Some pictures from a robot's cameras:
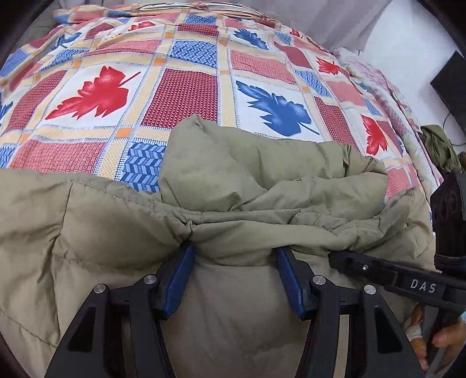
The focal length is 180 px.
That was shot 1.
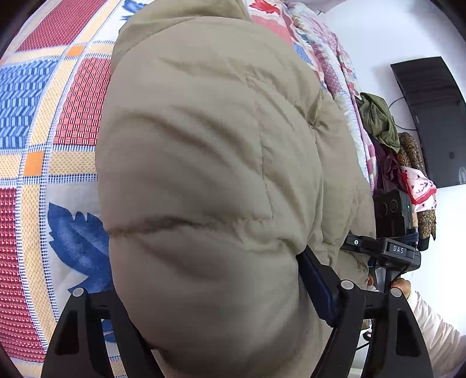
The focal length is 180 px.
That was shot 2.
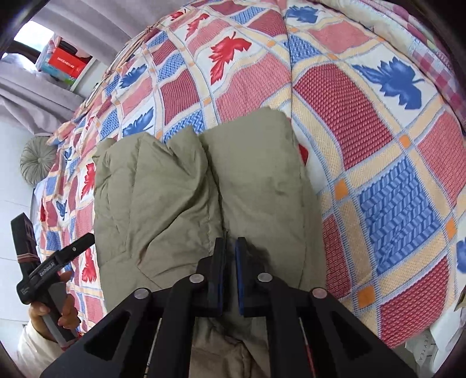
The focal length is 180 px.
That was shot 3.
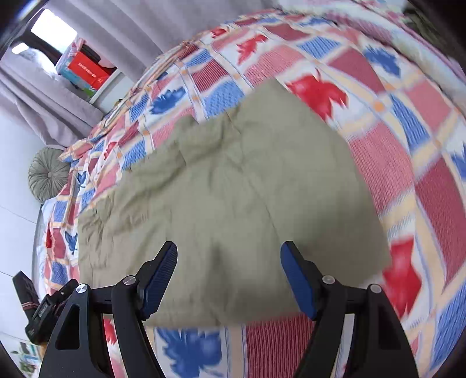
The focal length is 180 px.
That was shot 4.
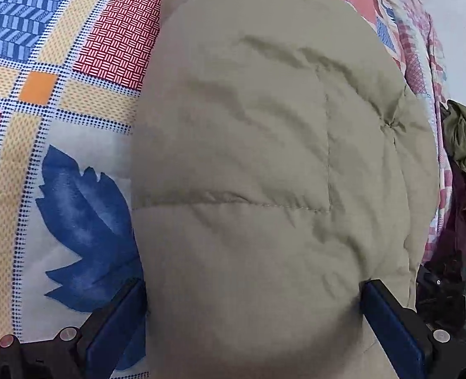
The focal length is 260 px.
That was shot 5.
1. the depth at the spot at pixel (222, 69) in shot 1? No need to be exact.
274 millimetres.
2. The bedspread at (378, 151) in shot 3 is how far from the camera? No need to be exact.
149 millimetres.
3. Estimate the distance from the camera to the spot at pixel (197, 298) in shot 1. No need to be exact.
96 millimetres.
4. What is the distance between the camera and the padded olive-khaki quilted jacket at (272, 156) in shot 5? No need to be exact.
85 millimetres.
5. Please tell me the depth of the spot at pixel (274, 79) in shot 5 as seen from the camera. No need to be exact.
86 millimetres.
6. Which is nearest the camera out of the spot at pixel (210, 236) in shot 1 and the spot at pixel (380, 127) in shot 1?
The spot at pixel (210, 236) in shot 1.
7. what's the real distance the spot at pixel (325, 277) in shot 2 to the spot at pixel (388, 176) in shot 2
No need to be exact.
633 millimetres.
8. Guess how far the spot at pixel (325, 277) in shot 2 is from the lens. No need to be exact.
72 millimetres.
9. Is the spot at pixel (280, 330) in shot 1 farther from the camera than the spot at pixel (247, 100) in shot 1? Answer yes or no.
No.
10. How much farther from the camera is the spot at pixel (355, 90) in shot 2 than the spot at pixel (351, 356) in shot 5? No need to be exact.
500 millimetres.
